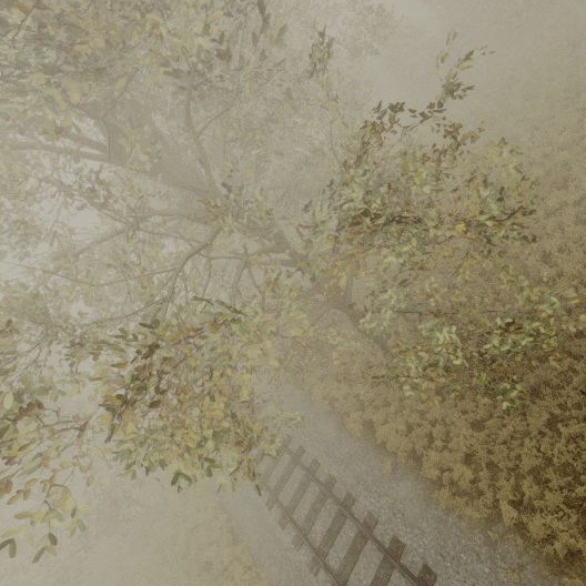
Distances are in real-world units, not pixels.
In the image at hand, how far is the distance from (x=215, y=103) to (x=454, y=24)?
27.0 metres

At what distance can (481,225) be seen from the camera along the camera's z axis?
6261 mm

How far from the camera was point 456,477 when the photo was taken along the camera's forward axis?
9817 millimetres

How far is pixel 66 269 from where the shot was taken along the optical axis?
921 cm

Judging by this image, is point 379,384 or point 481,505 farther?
point 379,384

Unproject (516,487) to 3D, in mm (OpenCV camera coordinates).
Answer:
(5876, 5093, 9084)

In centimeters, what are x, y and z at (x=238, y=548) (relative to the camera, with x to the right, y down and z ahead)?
(-205, 978, 1388)

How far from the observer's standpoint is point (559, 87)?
1593cm

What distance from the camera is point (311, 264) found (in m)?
8.68

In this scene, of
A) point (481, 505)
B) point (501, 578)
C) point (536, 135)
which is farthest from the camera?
point (536, 135)

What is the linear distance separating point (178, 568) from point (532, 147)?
80.2 ft

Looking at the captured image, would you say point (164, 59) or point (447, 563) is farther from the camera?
point (447, 563)

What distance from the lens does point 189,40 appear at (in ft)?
17.8

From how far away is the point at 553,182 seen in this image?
13442 mm

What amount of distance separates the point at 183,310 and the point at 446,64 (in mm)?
30198

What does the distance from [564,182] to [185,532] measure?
22.1m

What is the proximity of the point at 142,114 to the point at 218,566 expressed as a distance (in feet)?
53.1

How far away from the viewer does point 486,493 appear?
9.39m

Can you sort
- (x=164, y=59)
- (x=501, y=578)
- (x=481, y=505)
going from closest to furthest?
(x=164, y=59) → (x=501, y=578) → (x=481, y=505)

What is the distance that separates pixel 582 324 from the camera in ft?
24.7

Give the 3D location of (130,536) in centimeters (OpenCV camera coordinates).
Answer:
(-886, 1336, 2024)

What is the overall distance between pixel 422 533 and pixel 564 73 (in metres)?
20.7

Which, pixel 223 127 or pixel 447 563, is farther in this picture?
pixel 223 127
